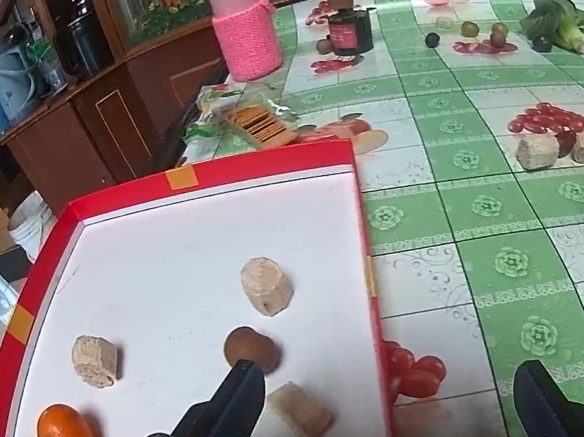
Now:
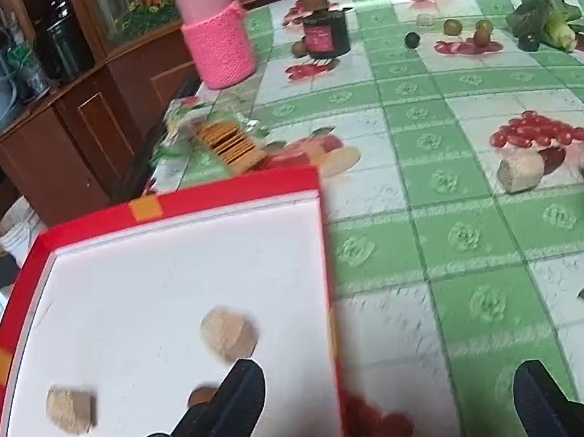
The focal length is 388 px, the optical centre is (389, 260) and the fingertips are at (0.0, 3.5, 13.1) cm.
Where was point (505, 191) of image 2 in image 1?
[523, 169]
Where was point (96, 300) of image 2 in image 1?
[127, 262]
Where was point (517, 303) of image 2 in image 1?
[539, 261]
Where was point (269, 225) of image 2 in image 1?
[303, 194]
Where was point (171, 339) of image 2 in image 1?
[204, 294]
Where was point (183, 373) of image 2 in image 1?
[218, 323]
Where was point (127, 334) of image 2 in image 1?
[159, 291]
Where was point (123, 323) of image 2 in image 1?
[155, 281]
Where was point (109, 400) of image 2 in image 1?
[137, 353]
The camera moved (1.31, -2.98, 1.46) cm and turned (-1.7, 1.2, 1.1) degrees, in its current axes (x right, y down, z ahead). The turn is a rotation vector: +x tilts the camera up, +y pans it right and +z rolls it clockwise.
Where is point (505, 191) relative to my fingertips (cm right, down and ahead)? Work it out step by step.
Same point in image 1: (523, 169)
Lens distortion: too large to triangulate
Depth ≈ 25.5 cm
Right of the camera ≈ 7.9 cm
Down from the camera ≈ -4.7 cm
Offset = (right, down, depth) - fingertips = (7.9, -4.7, 25.5) - (0.0, 3.5, 13.1) = (7.9, -8.2, 12.4) cm
Between the fingers? no
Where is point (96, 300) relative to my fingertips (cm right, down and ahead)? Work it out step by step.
Same point in image 1: (127, 262)
Lens distortion: too large to triangulate
Depth ≈ 21.6 cm
Right of the camera ≈ -20.7 cm
Down from the camera ≈ 2.9 cm
Offset = (right, down, depth) - fingertips = (-20.7, 2.9, 21.6) - (0.0, 3.5, 13.1) = (-20.7, -0.6, 8.5) cm
Between the fingers? no
